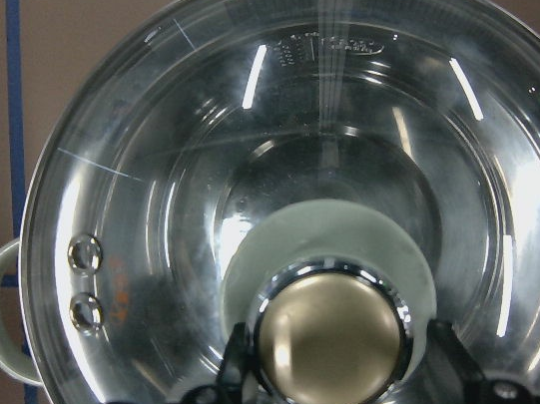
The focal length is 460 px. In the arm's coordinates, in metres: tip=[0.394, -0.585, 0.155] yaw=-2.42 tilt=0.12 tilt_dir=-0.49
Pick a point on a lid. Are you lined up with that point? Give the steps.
Lid: pixel (136, 212)
Where the gripper would land: (339, 345)
Offset right in the picture ≈ -0.094 m
Offset up in the picture ≈ 0.043 m
Picture right, in the arm's axes = (cos(yaw), sin(yaw)) = (cos(-2.42), sin(-2.42)) = (-0.751, -0.661)
Picture up, in the arm's axes = (-sin(yaw), cos(yaw)) = (0.661, -0.751)
Move = offset right × picture right + offset up × picture up = -0.094 × (-0.751, -0.661) + 0.043 × (0.661, -0.751) = (0.099, 0.030) m
Target = tip + move = (0.394, -0.585) + (0.099, 0.030) = (0.493, -0.555) m
Length of the move = √(0.099² + 0.030²) = 0.103 m
Lined up (within 0.02 m)? 0.103 ≥ 0.02, so no
